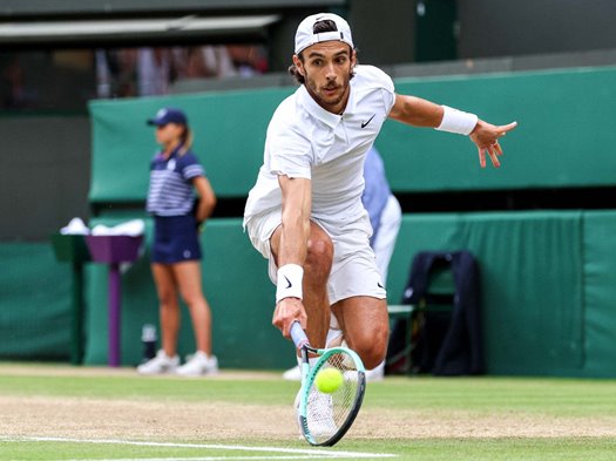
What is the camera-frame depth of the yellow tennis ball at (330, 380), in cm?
1153.9
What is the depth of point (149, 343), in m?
28.984
